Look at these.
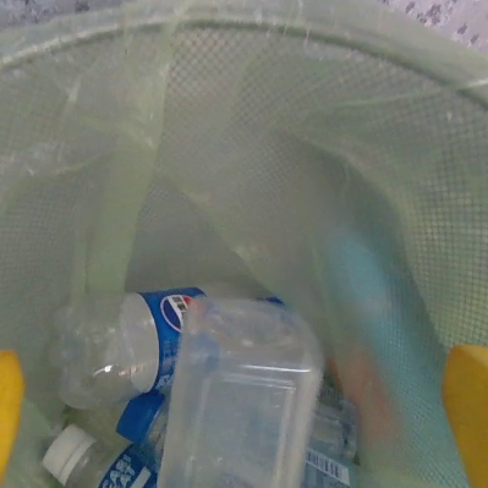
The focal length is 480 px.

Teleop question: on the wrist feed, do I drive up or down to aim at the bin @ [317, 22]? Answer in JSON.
{"result": "up"}
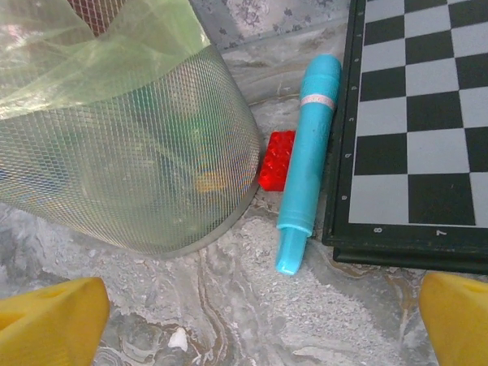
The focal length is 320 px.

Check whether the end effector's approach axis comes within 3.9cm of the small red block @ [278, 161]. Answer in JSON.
{"result": false}
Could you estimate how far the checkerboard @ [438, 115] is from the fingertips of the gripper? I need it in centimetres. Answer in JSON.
{"result_cm": 22.7}
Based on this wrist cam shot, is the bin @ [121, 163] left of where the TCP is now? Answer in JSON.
{"result": true}
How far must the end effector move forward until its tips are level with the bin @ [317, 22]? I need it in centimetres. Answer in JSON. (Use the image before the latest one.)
{"result_cm": 11.2}
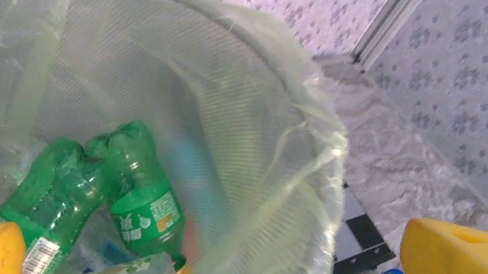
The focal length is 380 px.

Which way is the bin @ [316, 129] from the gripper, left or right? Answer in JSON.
{"result": "right"}
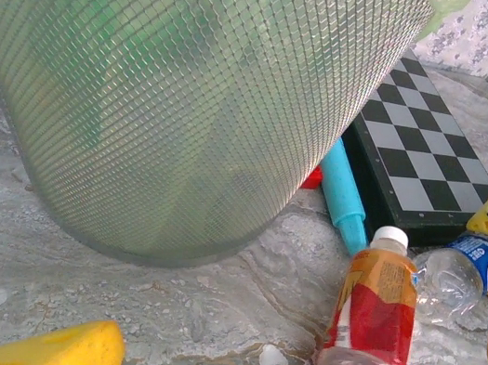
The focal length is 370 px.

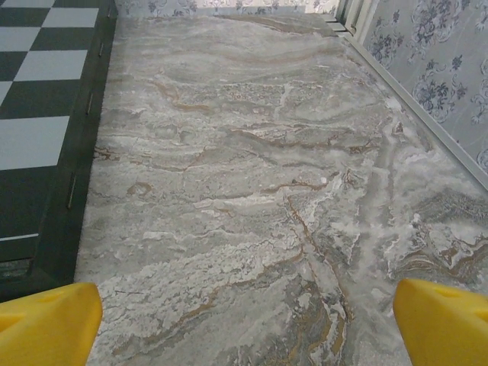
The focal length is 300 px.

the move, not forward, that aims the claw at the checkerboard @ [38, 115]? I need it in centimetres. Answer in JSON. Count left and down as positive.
{"left_cm": 12.0, "down_cm": -3.5}
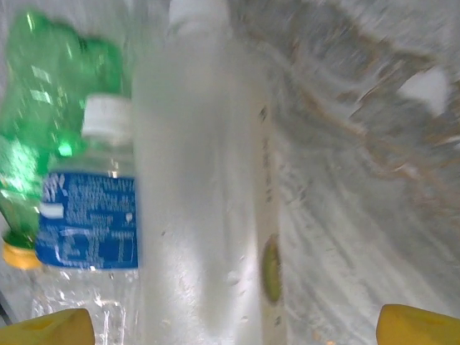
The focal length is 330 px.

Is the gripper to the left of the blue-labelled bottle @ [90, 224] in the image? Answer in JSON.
{"result": false}
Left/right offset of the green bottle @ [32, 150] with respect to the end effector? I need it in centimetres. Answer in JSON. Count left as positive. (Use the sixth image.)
{"left_cm": 11.3}
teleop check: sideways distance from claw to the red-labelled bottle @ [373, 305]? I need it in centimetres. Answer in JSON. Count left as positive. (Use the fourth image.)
{"left_cm": -4.9}
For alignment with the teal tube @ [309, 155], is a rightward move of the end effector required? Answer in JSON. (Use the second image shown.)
{"result": true}
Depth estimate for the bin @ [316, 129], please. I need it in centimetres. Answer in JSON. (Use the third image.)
{"result_cm": 20.4}
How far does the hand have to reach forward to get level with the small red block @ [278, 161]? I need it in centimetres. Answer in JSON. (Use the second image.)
{"result_cm": 22.5}
